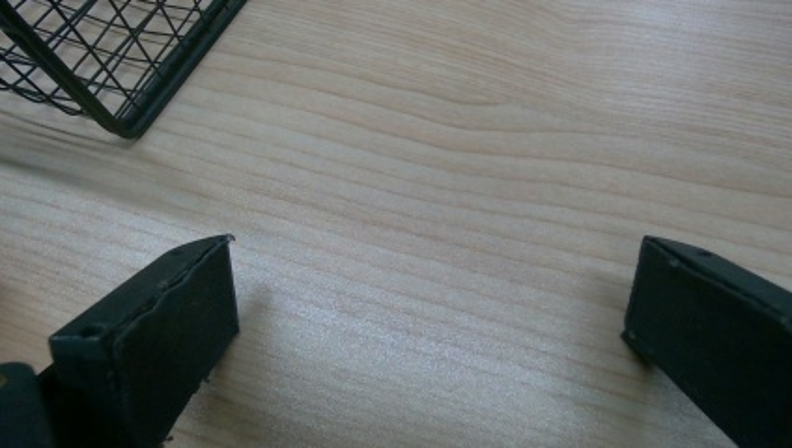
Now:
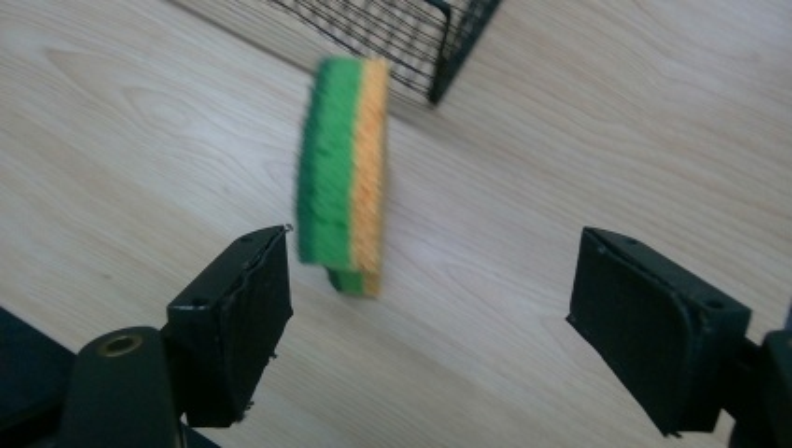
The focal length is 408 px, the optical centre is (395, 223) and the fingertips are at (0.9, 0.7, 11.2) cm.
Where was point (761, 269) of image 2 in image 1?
out of view
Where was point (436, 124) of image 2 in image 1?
[133, 172]
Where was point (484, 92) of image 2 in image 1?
[238, 98]
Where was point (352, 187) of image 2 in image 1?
out of view
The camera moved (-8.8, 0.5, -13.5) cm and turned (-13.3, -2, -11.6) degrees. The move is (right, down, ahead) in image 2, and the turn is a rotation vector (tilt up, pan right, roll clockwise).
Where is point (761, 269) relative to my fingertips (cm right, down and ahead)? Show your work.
Match in image 1: out of view, so can't triangulate
Estimated depth ≈ 22.9 cm
Right of the camera ≈ 20.8 cm
Down from the camera ≈ 2.6 cm
Offset = (right, down, depth) − fingertips = (20.8, 2.6, 22.9) − (0.9, 0.7, 11.2) = (19.9, 1.9, 11.7) cm
Between the fingers? no
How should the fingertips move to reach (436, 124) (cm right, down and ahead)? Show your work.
Match in image 1: (133, 172)
Lens distortion: small
With the camera's turn undone = (133, 172) rotated by (13.3, 2, 11.6) degrees = (160, 19)
Parallax in x = 160 − 436 = -276 px
Pixels from centre = 160 − 395 = -235 px
Depth = (focal length × move right − pixels from centre × move ahead) / parallax = (408 × (-8.8) − (-235) × (-13.5)) / (-276) = (-3590.4 − 3172.5) / (-276) = -6762.9 / (-276) = 24.5 cm
Right of the camera = (x − centre x) × depth / focal length = (436 − 395) × 24.5 / 408 = 2.5 cm
Down from the camera = (y − centre y) × depth / focal length = (124 − 223) × 24.5 / 408 = -5.9 cm
Offset = (right, down, depth) − fingertips = (2.5, -5.9, 24.5) − (0.9, 0.7, 11.2) = (1.6, -6.6, 13.3) cm
Between the fingers? no
